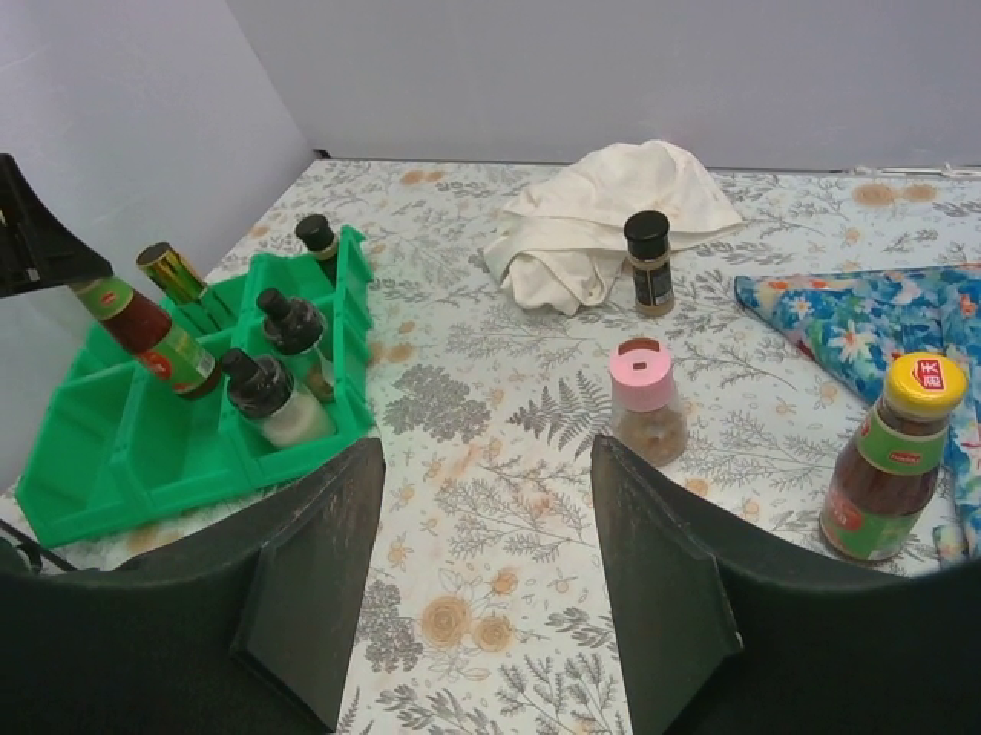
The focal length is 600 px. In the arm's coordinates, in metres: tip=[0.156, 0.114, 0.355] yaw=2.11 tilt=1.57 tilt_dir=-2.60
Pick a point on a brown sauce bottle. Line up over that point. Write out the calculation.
Brown sauce bottle: pixel (889, 452)
Going straight down, the gripper lands at: (636, 718)
Offset right in the image ≈ 0.165 m
Offset up in the image ≈ 0.095 m
Image right, in the arm's axes = (cos(yaw), sin(yaw)) = (cos(2.11), sin(2.11)) = (-0.513, 0.858)
Image up, in the arm's axes = (-sin(yaw), cos(yaw)) = (-0.858, -0.513)
Move = offset right × image right + offset up × image up = 0.165 × (-0.513, 0.858) + 0.095 × (-0.858, -0.513) = (-0.166, 0.093) m
New position = tip + move = (0.156, 0.114) + (-0.166, 0.093) = (-0.010, 0.207) m
Distance to move = √((-0.166)² + 0.093²) = 0.190 m
Lined up before moving (within 0.02 m)? 0.190 ≥ 0.02, so no
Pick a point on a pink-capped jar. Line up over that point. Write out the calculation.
Pink-capped jar: pixel (644, 400)
Going straight down, the gripper lands at: (636, 718)
Offset right in the image ≈ 0.043 m
Offset up in the image ≈ 0.193 m
Image right, in the arm's axes = (cos(yaw), sin(yaw)) = (cos(2.11), sin(2.11)) = (-0.513, 0.858)
Image up, in the arm's axes = (-sin(yaw), cos(yaw)) = (-0.858, -0.513)
Move = offset right × image right + offset up × image up = 0.043 × (-0.513, 0.858) + 0.193 × (-0.858, -0.513) = (-0.188, -0.062) m
New position = tip + move = (0.156, 0.114) + (-0.188, -0.062) = (-0.032, 0.052) m
Distance to move = √((-0.188)² + (-0.062)²) = 0.198 m
Lined up before moving (within 0.02 m)? 0.198 ≥ 0.02, so no
